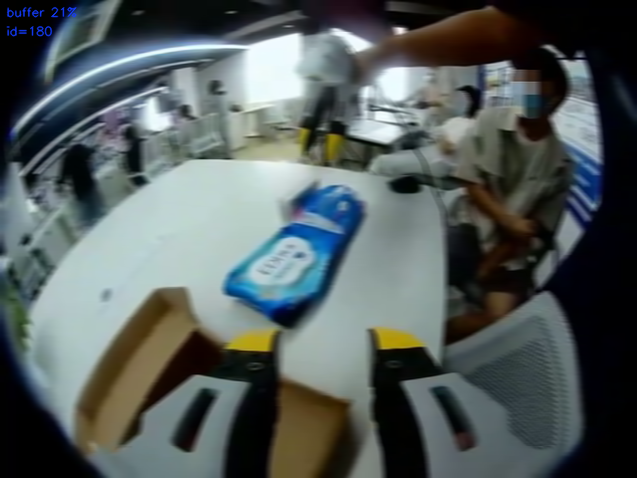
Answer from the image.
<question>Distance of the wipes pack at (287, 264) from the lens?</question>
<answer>around 29.6 cm</answer>
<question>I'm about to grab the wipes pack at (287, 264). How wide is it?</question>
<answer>around 12.5 cm</answer>
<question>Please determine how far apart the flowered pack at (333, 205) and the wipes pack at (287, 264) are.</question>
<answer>around 14.9 cm</answer>
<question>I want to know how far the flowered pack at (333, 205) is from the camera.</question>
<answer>around 38.4 cm</answer>
